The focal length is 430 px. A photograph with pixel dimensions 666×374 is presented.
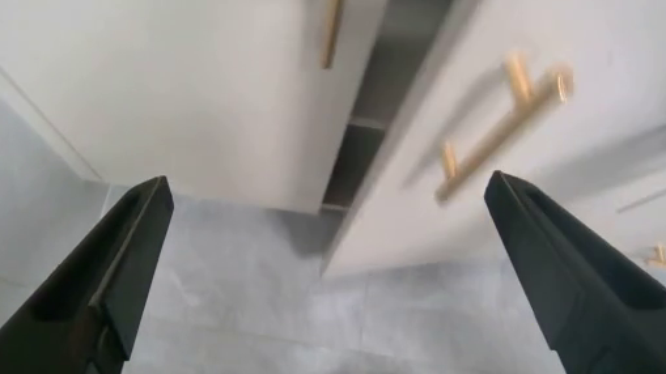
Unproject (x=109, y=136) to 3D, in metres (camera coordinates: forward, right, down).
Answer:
(0.572, -0.311, -0.070)

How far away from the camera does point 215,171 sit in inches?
25.57

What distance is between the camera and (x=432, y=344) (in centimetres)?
83.3

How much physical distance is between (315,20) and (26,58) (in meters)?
0.32

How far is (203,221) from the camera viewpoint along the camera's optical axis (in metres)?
0.86

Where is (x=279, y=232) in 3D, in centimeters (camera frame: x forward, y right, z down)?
(87.8, -11.3, 9.4)

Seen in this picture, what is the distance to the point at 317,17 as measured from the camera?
35.8 centimetres

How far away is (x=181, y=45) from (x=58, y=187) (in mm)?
426

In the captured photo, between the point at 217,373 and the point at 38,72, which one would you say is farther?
the point at 217,373

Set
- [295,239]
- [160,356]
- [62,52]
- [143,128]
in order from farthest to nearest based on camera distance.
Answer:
[295,239] → [160,356] → [143,128] → [62,52]

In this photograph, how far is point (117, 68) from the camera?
439 mm

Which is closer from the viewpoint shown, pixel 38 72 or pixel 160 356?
pixel 38 72

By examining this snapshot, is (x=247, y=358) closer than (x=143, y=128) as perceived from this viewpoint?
No

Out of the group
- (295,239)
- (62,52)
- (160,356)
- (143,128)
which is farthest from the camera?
(295,239)

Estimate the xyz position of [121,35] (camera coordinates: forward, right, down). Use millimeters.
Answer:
(395, -201, -144)

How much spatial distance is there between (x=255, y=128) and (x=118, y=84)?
16.3cm

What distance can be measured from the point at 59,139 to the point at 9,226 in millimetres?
142

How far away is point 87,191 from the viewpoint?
0.76 meters

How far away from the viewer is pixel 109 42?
0.40 m

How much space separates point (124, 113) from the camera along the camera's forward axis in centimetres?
51.8

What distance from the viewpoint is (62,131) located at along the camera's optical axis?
57.2cm

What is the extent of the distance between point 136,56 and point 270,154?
0.715 ft

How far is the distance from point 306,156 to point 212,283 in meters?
0.39
